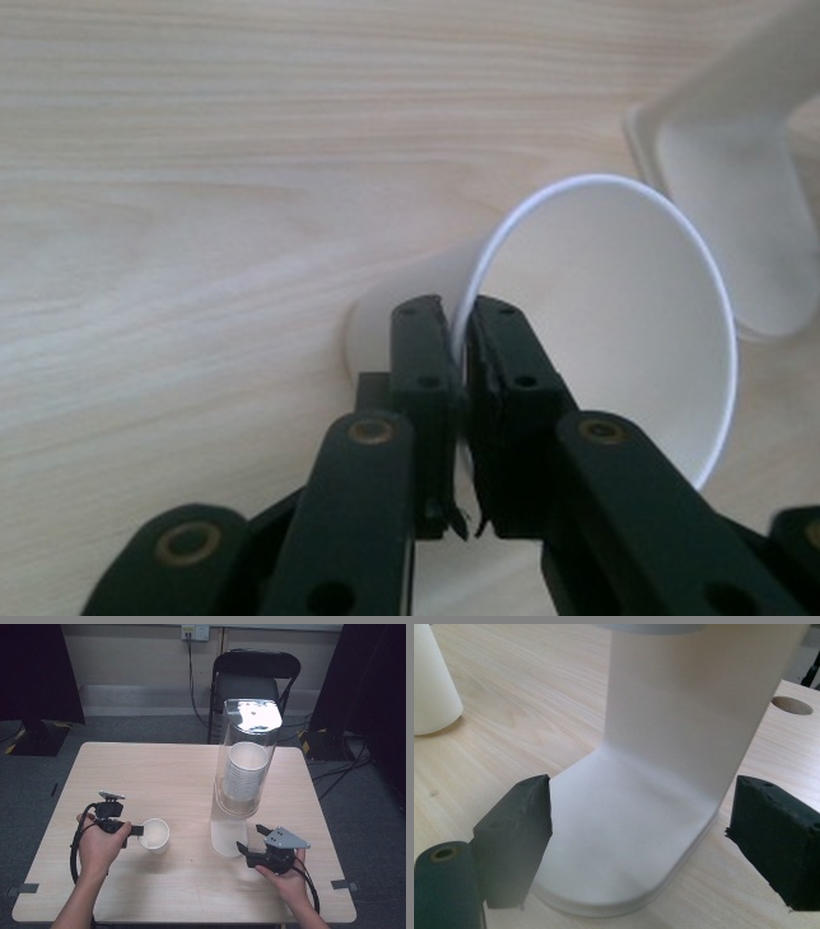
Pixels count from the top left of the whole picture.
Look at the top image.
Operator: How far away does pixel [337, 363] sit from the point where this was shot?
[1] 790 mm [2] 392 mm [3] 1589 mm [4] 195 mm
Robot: 4
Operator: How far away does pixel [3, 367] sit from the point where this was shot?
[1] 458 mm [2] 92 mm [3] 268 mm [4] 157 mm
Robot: 4
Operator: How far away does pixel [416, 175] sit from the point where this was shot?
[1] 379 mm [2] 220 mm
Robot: 2
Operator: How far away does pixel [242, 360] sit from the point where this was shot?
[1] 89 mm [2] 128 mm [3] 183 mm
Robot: 3
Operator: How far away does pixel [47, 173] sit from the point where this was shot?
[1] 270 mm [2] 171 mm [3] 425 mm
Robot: 2
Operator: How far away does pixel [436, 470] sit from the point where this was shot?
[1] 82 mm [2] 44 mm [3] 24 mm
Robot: 1
